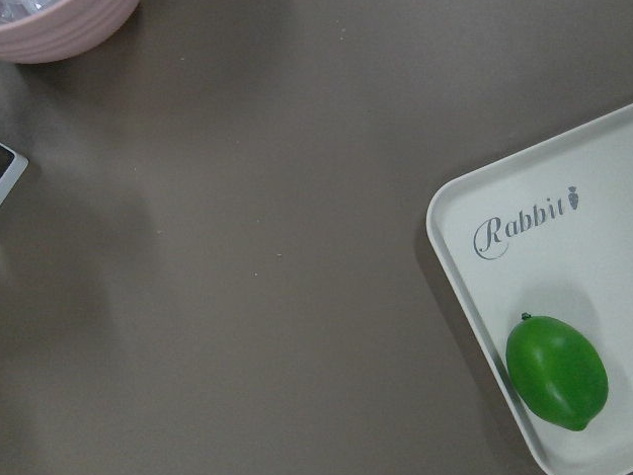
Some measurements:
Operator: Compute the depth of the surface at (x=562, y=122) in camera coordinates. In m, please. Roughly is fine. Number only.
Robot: 0.35
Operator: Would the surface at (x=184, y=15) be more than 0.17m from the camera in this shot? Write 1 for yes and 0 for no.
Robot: 1
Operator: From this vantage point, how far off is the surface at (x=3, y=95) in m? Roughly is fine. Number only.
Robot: 0.36
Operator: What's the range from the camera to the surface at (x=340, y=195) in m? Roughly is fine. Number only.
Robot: 0.35
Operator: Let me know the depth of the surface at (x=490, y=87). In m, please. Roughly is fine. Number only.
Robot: 0.36
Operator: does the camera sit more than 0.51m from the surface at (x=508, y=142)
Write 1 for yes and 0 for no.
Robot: 0
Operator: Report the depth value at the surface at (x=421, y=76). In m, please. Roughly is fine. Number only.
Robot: 0.36
